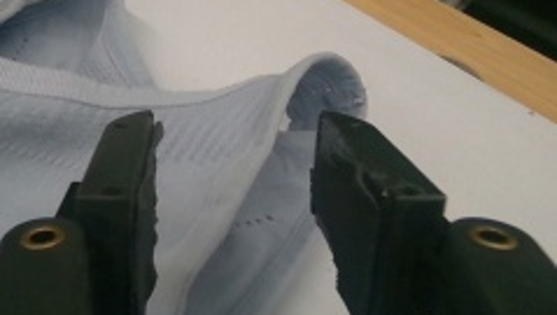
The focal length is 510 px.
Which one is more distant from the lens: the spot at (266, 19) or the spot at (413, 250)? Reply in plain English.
Of the spot at (266, 19) and the spot at (413, 250), the camera is farther from the spot at (266, 19).
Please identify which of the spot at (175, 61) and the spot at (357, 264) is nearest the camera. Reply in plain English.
Between the spot at (175, 61) and the spot at (357, 264), the one more in the foreground is the spot at (357, 264).
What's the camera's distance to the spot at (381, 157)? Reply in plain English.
By my estimate, the spot at (381, 157) is 3.5 inches from the camera.
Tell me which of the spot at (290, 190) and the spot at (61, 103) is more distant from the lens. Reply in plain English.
Between the spot at (290, 190) and the spot at (61, 103), the more distant from the lens is the spot at (290, 190).
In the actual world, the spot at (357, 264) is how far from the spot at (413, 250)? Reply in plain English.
As the crow flies, the spot at (357, 264) to the spot at (413, 250) is 0.4 inches.
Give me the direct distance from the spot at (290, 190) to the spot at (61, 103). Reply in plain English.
From the spot at (290, 190) to the spot at (61, 103) it is 3.9 inches.
